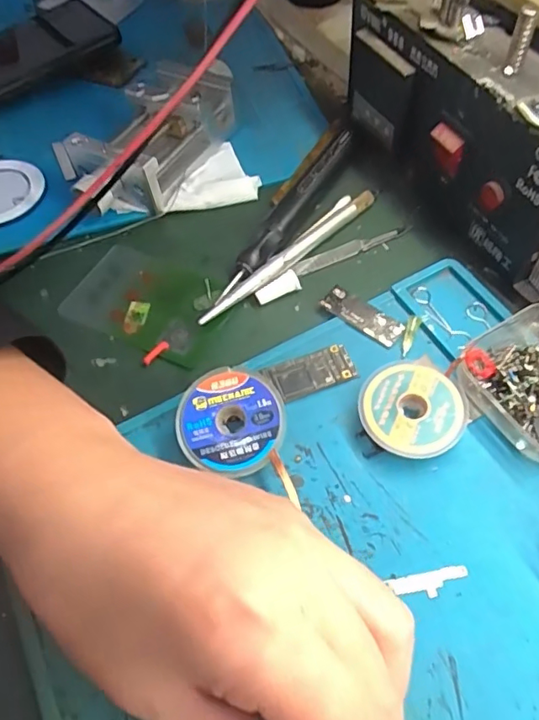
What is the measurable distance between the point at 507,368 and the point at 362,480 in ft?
0.261

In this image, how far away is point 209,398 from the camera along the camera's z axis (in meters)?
0.235

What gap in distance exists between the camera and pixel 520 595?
0.644 feet

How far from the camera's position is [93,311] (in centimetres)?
29.2

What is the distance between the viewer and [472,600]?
0.197 m

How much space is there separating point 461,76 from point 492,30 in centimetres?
3.6

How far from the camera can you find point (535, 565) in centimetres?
20.1

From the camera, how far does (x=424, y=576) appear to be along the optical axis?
0.203 metres

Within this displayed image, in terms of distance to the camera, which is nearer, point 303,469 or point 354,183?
point 303,469

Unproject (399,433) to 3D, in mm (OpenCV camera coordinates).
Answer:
(55, 31, 224)

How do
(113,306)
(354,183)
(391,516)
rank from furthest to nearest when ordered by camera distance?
(354,183)
(113,306)
(391,516)

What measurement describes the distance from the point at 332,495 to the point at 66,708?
11.9 centimetres

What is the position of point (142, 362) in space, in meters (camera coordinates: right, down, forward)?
(-0.061, 0.001, 0.268)

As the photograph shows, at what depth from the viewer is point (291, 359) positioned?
0.844ft

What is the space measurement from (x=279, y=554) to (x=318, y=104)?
32.1cm

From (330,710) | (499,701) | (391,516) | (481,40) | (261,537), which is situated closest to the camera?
(330,710)

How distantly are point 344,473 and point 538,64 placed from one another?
19.9 centimetres

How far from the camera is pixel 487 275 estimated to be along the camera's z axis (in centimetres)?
28.3

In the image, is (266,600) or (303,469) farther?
(303,469)

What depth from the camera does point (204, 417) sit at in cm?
23.3

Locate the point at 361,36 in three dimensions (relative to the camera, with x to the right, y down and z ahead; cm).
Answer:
(4.9, -17.2, 28.4)

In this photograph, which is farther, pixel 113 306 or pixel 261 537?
pixel 113 306

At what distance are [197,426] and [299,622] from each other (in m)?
0.108
